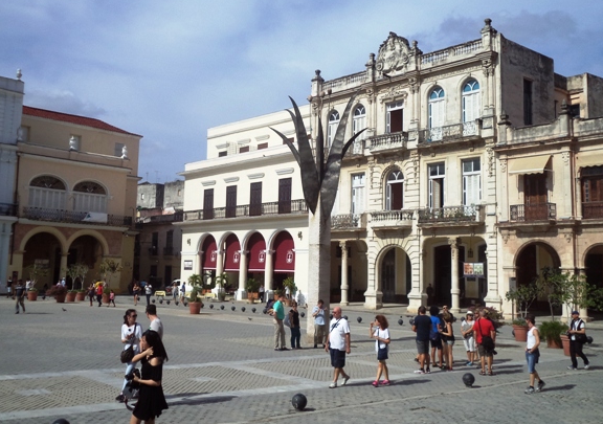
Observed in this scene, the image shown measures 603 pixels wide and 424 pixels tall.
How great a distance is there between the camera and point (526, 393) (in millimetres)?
11836

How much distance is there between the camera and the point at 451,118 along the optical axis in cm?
3381

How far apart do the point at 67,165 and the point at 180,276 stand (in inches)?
502

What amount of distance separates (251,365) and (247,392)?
10.4 feet

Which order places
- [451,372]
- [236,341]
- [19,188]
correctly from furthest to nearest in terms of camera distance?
[19,188], [236,341], [451,372]

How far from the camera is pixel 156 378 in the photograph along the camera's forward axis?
23.3 feet

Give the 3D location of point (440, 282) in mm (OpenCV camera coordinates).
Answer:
(8350, 4221, 36979)

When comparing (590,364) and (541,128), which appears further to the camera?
(541,128)

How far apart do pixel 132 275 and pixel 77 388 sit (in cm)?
4296

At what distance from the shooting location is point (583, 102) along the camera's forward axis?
119ft

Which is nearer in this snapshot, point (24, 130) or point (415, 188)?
point (415, 188)

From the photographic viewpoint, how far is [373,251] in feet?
121

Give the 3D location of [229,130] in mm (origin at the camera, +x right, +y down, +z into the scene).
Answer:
(-5877, -6700, 50622)

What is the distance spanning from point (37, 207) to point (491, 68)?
107 ft

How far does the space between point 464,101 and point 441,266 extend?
10.0m

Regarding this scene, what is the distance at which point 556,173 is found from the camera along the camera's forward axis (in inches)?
1149

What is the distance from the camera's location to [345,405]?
10446 mm

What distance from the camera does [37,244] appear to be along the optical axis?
48368 millimetres

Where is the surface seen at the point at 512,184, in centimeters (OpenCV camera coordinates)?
(1059, -137, 3073)

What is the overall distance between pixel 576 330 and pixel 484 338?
2851mm

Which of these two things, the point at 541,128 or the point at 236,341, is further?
the point at 541,128

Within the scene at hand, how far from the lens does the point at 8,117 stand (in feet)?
144

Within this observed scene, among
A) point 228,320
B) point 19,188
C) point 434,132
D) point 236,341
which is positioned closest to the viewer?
point 236,341
